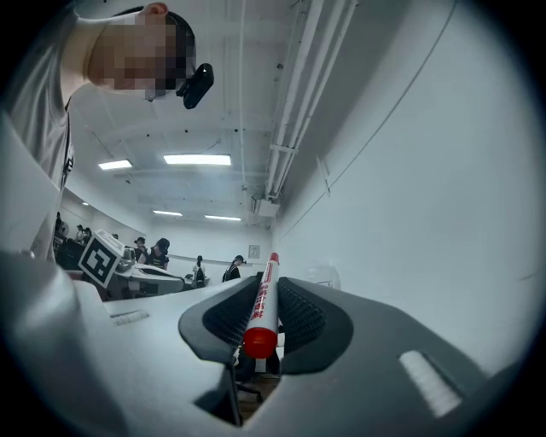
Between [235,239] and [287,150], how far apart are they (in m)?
4.02

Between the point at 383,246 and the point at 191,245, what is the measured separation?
5362mm

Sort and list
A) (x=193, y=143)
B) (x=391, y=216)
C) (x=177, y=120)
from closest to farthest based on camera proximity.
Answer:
(x=391, y=216) → (x=177, y=120) → (x=193, y=143)

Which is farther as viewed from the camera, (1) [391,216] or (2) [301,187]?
(2) [301,187]

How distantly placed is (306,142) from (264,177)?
1348 mm

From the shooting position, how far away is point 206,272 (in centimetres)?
416.0

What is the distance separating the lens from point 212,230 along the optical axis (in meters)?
4.73

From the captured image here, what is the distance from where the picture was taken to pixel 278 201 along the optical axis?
10.331 ft

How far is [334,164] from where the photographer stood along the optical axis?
125.6 cm

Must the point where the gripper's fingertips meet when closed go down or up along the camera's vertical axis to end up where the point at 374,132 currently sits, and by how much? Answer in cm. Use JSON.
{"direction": "up", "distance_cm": 66.2}

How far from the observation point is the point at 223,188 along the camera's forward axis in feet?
11.37

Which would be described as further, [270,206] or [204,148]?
[270,206]

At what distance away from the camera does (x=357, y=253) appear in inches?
34.50

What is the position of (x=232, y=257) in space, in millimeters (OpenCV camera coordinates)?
(-1478, 1531, 4549)

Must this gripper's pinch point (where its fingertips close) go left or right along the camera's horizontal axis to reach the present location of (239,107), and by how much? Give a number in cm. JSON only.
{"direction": "left", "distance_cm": 53.0}

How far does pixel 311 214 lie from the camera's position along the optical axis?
5.799 feet

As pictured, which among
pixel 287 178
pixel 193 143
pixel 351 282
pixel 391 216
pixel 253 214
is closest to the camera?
pixel 391 216

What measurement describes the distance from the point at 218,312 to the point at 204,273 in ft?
16.09

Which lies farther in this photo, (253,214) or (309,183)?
(253,214)

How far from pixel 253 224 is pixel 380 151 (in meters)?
4.59

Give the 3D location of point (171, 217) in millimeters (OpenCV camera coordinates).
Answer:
(-4139, 48, 4491)

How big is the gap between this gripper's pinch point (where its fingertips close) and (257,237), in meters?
5.01

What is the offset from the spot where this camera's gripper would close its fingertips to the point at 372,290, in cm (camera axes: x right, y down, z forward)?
(68.8, 45.5, 57.0)

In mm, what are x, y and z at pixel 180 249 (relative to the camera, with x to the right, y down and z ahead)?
(-3485, 1276, 4216)

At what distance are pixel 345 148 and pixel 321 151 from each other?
0.51 metres

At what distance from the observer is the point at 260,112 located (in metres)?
1.80

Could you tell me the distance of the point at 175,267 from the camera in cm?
404.8
